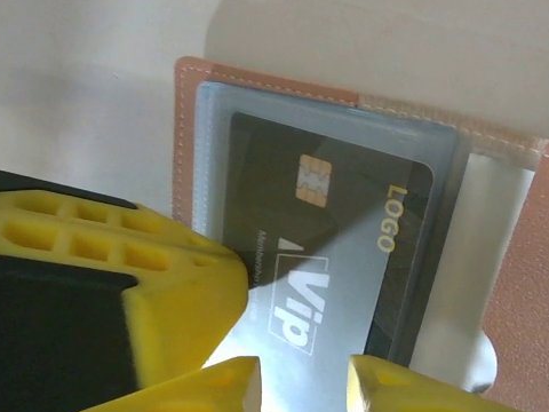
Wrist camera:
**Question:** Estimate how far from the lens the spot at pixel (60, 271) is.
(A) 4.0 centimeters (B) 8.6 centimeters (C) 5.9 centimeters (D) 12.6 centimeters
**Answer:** (B) 8.6 centimeters

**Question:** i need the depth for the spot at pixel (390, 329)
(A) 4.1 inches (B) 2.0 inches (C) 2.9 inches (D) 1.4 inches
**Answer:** (A) 4.1 inches

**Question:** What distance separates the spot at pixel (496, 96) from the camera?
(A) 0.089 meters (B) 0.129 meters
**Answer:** (A) 0.089 meters

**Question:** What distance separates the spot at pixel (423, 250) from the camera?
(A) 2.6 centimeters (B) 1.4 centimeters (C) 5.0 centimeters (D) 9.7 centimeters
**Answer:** (D) 9.7 centimeters

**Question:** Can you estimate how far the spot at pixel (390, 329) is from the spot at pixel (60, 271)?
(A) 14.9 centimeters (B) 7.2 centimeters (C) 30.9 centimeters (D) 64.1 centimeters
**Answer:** (B) 7.2 centimeters

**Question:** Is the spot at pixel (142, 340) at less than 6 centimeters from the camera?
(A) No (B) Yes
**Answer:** (A) No

